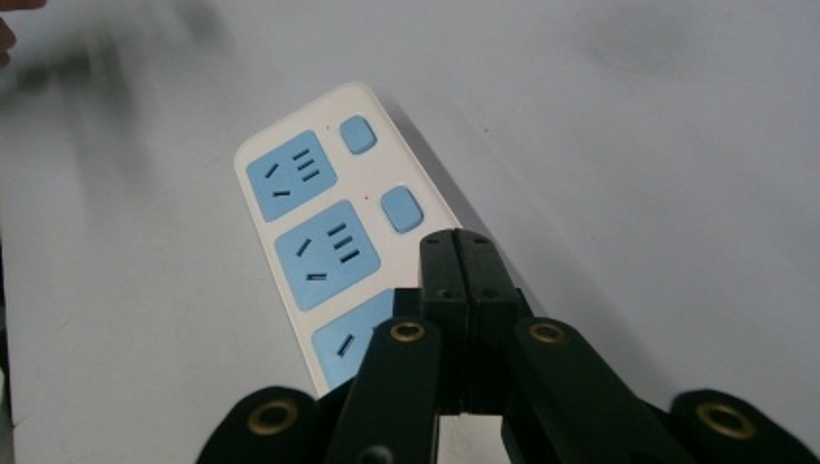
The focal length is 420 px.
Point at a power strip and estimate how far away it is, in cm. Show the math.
Pixel: (345, 202)
Opposite edges: (273, 274), (432, 182)
Span in the image = sqrt((432 - 273)^2 + (274 - 182)^2) = 184 px
Actual span ≈ 7.0 cm
Depth = focal length * actual span / span in the image = 420 * 7.0 / 184 = 16.0 cm
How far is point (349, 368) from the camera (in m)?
0.137
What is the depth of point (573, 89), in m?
0.196
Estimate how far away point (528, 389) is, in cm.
6.2
